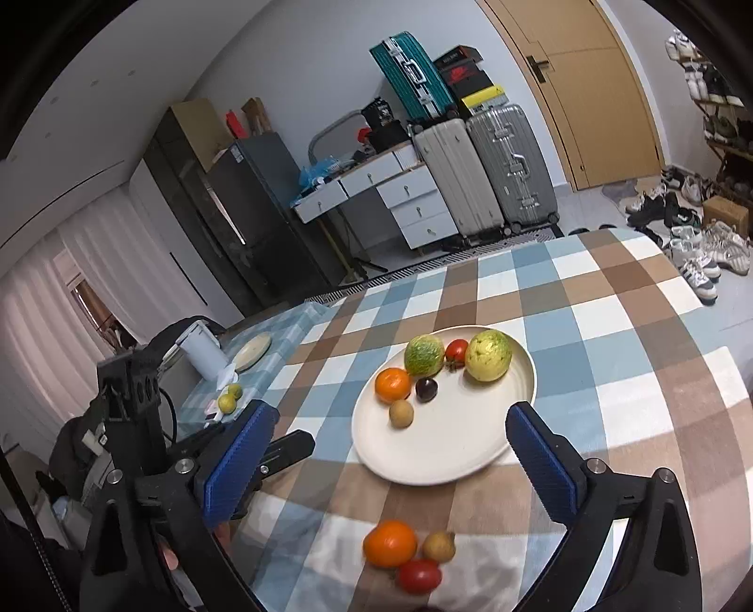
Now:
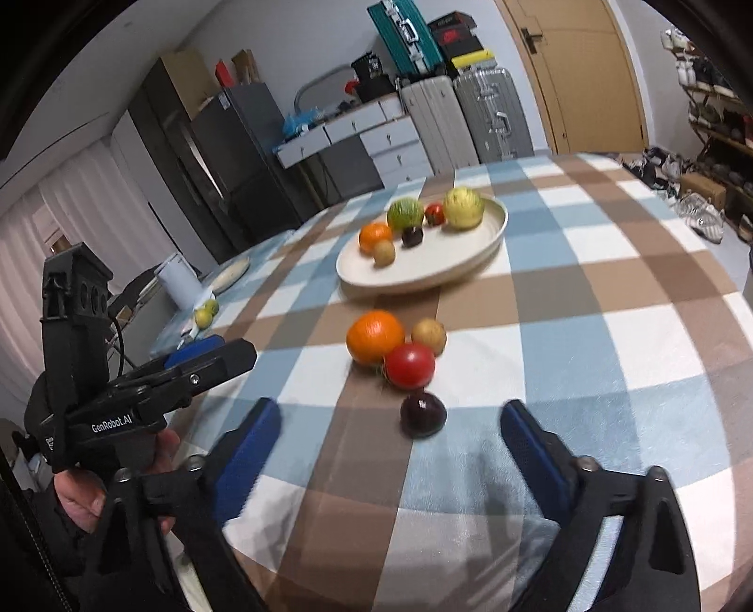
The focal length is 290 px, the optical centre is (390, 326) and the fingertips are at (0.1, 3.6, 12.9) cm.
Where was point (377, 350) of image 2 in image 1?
[390, 562]
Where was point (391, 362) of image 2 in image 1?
[403, 575]
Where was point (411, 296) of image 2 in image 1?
[426, 488]
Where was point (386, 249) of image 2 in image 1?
[404, 414]
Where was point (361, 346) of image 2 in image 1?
[376, 558]
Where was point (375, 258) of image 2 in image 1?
[392, 418]
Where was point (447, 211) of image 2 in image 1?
[469, 363]
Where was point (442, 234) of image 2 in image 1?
[464, 384]
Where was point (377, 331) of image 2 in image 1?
[390, 546]
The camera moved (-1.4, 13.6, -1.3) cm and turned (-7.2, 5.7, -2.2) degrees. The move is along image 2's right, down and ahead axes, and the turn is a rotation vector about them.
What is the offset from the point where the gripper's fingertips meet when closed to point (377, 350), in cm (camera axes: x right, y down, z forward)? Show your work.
In image 1: (390, 562)
Lens distortion: too large to triangulate
Depth ~ 19.3 cm
Right of the camera = (x - centre x) * depth / focal length = (377 - 390) * 19.3 / 290 = -0.9 cm
Down from the camera = (y - centre y) * depth / focal length = (350 - 326) * 19.3 / 290 = 1.6 cm
From the fingertips = (right, down, depth) - fingertips = (-0.9, 1.6, 19.3) - (0.1, 3.6, 12.9) = (-1.0, -2.0, 6.4) cm
Between the fingers? no
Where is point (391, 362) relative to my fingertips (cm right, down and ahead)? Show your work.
In image 1: (403, 575)
Lens distortion: too large to triangulate
Depth ~ 18.2 cm
Right of the camera = (x - centre x) * depth / focal length = (391 - 390) * 18.2 / 290 = 0.1 cm
Down from the camera = (y - centre y) * depth / focal length = (362 - 326) * 18.2 / 290 = 2.3 cm
From the fingertips = (right, down, depth) - fingertips = (0.1, 2.3, 18.2) - (0.1, 3.6, 12.9) = (0.0, -1.3, 5.3) cm
Between the fingers? no
